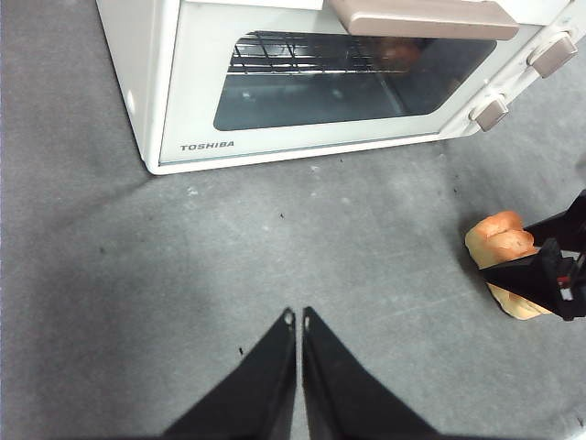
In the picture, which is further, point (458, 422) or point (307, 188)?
point (307, 188)

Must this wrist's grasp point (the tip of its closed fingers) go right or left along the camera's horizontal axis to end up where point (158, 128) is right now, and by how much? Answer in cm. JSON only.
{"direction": "left", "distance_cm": 9.2}

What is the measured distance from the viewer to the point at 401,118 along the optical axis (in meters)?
0.392

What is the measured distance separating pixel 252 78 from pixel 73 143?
6.78 inches

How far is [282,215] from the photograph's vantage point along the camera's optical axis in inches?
14.64

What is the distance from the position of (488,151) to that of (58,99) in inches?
18.81

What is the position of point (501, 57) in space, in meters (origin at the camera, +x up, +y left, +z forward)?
(0.140, -0.172, 0.358)

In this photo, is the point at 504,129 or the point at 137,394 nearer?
the point at 137,394

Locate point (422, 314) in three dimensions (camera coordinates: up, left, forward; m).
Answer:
(-0.085, -0.111, 0.376)

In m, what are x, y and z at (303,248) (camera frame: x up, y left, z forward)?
(-0.025, -0.003, 0.363)

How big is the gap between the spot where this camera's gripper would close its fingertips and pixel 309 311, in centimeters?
1.2

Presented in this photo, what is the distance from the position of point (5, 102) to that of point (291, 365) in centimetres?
35.1

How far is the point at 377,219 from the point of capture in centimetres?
41.0

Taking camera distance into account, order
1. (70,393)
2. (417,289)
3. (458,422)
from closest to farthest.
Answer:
(70,393)
(458,422)
(417,289)

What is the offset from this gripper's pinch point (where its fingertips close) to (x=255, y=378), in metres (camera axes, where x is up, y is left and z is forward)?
(-0.004, 0.009, -0.052)

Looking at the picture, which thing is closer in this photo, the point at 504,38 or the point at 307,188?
the point at 504,38

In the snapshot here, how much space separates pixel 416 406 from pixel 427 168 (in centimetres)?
25.7

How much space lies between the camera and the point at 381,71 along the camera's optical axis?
1.571 ft

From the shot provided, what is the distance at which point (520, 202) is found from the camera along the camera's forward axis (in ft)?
1.664

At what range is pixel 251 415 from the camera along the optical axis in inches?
2.75

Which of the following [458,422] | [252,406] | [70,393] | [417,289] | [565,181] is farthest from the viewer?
[565,181]

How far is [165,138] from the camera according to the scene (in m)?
0.284

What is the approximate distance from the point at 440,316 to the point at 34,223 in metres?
0.339

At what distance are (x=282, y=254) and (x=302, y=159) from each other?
0.358 feet

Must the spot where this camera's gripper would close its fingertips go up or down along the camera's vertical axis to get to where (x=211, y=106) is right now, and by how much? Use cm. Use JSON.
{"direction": "up", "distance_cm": 10.1}

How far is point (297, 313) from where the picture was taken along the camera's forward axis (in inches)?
4.41

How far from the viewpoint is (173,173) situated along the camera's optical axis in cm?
35.2
